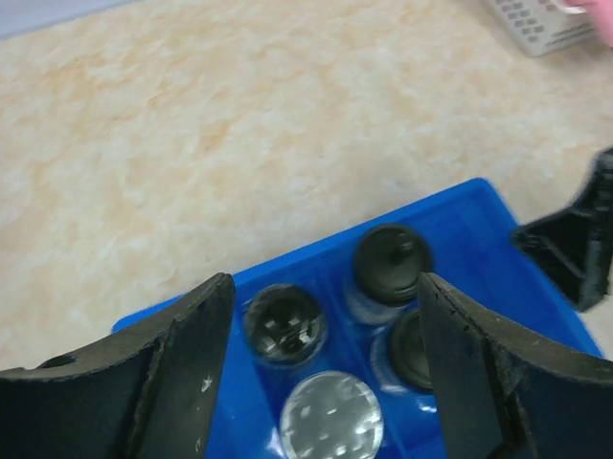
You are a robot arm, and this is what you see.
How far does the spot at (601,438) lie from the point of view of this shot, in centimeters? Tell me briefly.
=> Measured from the camera, the spot at (601,438) is 5.5 centimeters away.
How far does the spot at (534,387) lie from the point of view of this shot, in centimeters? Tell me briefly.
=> Measured from the camera, the spot at (534,387) is 6.6 centimeters away.
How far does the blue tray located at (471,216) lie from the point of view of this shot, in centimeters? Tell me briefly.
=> Measured from the camera, the blue tray located at (471,216) is 39.9 centimeters away.
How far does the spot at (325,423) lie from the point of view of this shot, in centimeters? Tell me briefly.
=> Measured from the camera, the spot at (325,423) is 24.4 centimeters away.
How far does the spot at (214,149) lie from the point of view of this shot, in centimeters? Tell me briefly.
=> Measured from the camera, the spot at (214,149) is 48.3 centimeters away.
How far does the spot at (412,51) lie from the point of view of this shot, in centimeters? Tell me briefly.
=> Measured from the camera, the spot at (412,51) is 54.2 centimeters away.
